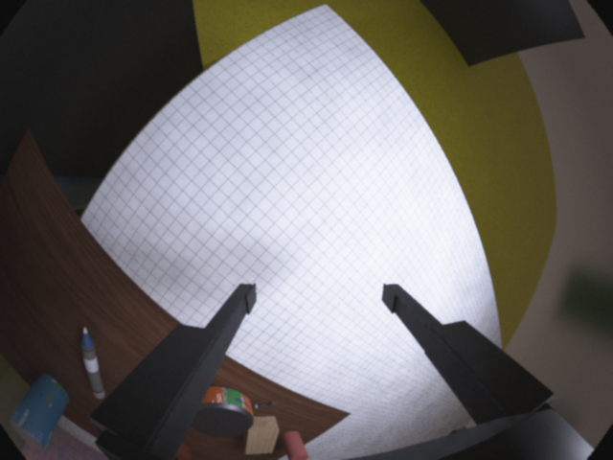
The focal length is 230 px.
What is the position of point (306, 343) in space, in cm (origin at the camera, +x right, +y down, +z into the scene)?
(0.1, 13.3, 24.1)

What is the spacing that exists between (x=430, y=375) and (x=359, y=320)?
304mm

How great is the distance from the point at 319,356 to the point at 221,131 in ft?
0.886

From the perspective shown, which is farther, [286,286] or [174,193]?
[286,286]

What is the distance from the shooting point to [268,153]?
0.631 ft

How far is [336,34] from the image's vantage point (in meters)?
0.187

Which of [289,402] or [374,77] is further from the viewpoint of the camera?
[289,402]

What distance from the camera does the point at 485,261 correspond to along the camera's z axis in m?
0.348

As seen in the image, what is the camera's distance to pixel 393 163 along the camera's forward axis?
0.773ft

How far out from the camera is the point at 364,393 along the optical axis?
11.76 inches

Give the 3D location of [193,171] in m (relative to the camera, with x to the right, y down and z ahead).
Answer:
(-0.097, -0.051, 0.174)

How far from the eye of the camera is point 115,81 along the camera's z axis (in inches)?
12.70

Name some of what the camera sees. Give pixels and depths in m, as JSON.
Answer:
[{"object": "block", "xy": [261, 435], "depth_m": 0.216}, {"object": "cylinder", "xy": [294, 446], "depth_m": 0.237}, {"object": "can", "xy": [223, 413], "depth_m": 0.183}, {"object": "marker", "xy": [92, 362], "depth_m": 0.142}]

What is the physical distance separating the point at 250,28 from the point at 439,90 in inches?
43.01

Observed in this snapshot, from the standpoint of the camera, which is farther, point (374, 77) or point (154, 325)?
point (374, 77)

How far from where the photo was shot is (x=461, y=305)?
342mm

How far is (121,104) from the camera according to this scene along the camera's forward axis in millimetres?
414

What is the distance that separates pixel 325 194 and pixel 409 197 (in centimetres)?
11.2
